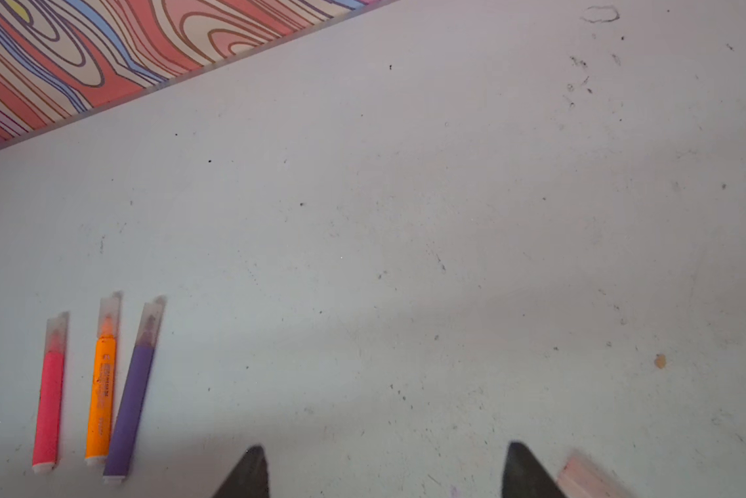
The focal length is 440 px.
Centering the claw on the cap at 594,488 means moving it 120 millimetres to the right and 142 millimetres down.
